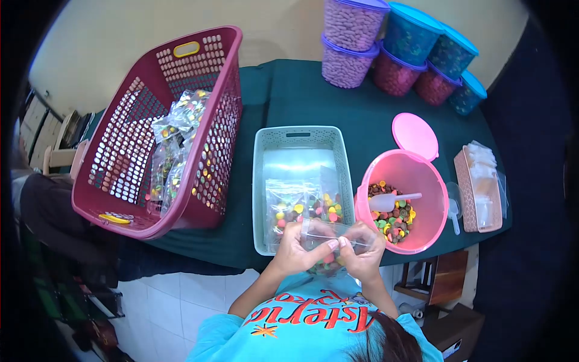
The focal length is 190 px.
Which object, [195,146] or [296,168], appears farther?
[296,168]

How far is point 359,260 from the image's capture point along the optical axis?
21.3cm

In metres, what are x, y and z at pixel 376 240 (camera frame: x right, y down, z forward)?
(0.107, 0.084, 0.213)

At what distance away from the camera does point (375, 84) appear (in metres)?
0.62

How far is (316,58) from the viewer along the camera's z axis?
2.209 feet

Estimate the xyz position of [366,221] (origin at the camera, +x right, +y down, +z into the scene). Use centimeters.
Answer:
(12.6, 8.0, 30.2)

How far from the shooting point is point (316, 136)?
513mm

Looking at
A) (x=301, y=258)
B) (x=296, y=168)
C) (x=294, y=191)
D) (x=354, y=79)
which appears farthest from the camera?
(x=354, y=79)

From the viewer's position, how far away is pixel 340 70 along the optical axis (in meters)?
0.56

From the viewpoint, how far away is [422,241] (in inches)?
13.66

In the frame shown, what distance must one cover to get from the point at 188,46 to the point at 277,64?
0.39 meters

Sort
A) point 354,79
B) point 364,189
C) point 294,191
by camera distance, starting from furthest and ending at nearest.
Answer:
1. point 354,79
2. point 294,191
3. point 364,189

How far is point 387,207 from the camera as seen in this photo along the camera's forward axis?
0.41 metres

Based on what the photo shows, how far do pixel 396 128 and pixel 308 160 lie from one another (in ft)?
1.11

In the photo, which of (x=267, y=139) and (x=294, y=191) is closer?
(x=294, y=191)

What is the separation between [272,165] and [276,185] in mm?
103

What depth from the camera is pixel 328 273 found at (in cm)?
29.4

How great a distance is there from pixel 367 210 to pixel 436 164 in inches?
17.32

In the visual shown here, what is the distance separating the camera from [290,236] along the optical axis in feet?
0.77

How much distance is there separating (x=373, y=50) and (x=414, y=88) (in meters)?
0.28

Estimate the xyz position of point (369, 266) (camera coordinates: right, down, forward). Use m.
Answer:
(0.100, 0.121, 0.211)

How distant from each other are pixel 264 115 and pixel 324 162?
265 mm

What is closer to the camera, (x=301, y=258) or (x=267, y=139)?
(x=301, y=258)
